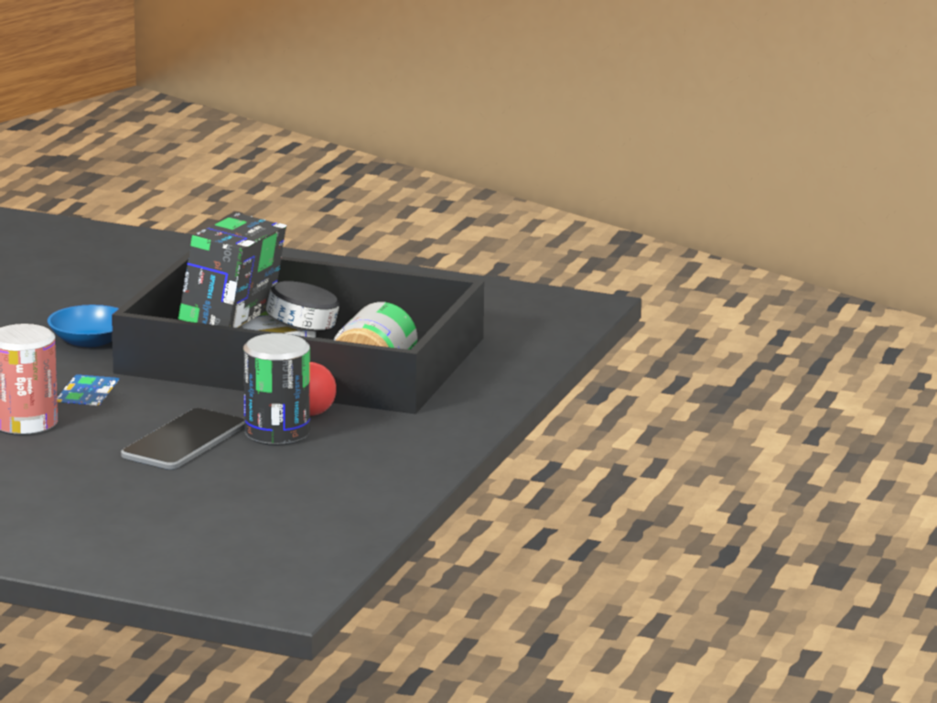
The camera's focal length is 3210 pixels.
1. Please tell me whether the card at pixel (x=87, y=390) or the spot at pixel (x=174, y=226) is farther from the camera.
spot at pixel (x=174, y=226)
2. How far is the box at pixel (x=231, y=271) from where the picture was taken, in centimeters?
377
3. As seen in the photo, which lies farther from the camera: the can at pixel (x=276, y=389) or the spot at pixel (x=888, y=128)?
spot at pixel (x=888, y=128)
4. please estimate depth for the spot at pixel (x=519, y=6)
Give it in centimeters.
654
5. Is the spot at pixel (x=235, y=427) in excess of 300 cm from the lens?
yep
6. Am I right that the spot at pixel (x=335, y=268) is closer to the camera than the spot at pixel (x=780, y=104), or not?
yep
